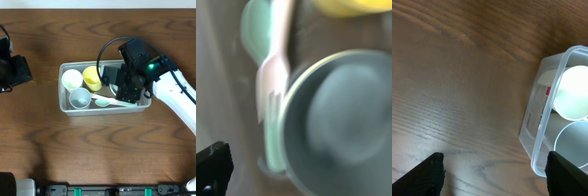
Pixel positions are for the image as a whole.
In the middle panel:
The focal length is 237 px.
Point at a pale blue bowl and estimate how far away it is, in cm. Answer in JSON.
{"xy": [362, 128], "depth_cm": 20.9}
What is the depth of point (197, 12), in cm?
20.5
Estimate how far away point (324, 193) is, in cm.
17.8
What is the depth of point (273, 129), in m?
0.21
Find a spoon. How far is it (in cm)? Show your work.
Position in the image: (255, 20)
Endpoints: (240, 30), (269, 30)
Apparent size = 269 - 240 = 29 px
True size: about 2.6 cm
Depth = focal length * true size / apparent size = 237 * 2.6 / 29 = 21.2 cm
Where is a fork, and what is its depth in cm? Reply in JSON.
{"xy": [276, 49], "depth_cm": 20.9}
